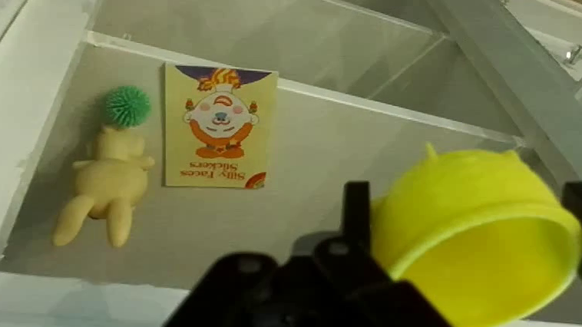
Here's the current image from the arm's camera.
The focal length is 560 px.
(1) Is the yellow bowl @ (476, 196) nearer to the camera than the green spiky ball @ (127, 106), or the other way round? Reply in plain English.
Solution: Comparing the green spiky ball @ (127, 106) with the yellow bowl @ (476, 196), the nearer to the camera is the yellow bowl.
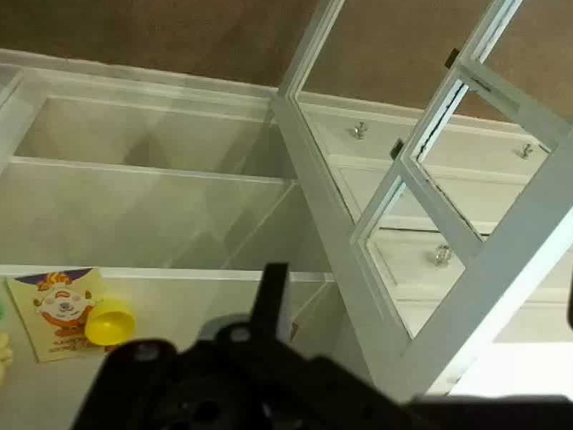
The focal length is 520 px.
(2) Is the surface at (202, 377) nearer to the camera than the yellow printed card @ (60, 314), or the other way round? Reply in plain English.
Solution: Comparing the yellow printed card @ (60, 314) with the surface at (202, 377), the nearer to the camera is the surface at (202, 377).
